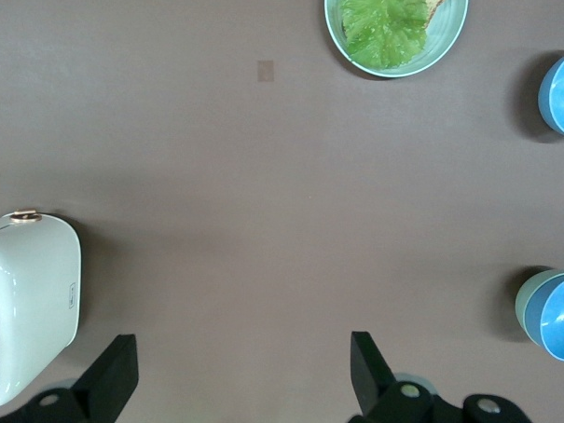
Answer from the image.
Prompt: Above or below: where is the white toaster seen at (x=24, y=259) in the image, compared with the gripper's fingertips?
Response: Above

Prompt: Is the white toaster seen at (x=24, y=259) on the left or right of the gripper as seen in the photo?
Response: Left

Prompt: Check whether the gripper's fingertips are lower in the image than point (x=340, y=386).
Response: No

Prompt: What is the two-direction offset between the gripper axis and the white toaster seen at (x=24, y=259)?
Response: Left 11.7 inches, down 1.3 inches

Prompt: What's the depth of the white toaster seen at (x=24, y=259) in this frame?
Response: 17.8 inches

